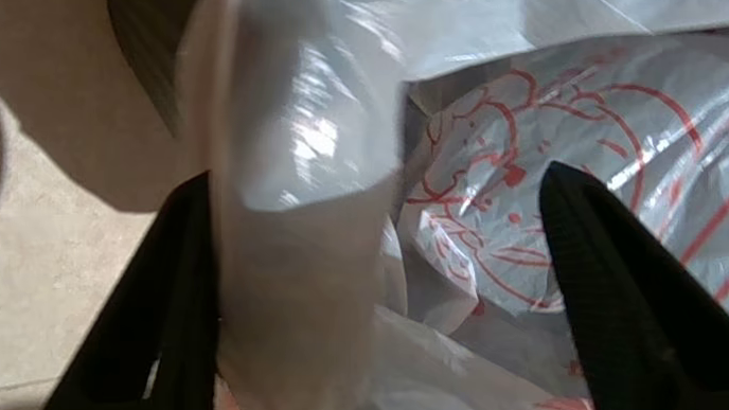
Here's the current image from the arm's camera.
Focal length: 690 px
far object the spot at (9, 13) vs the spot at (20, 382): spot at (20, 382)
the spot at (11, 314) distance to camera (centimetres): 37.5
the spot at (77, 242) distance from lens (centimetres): 37.7
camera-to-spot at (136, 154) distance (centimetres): 37.3
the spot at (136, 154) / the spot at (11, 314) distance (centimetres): 11.6
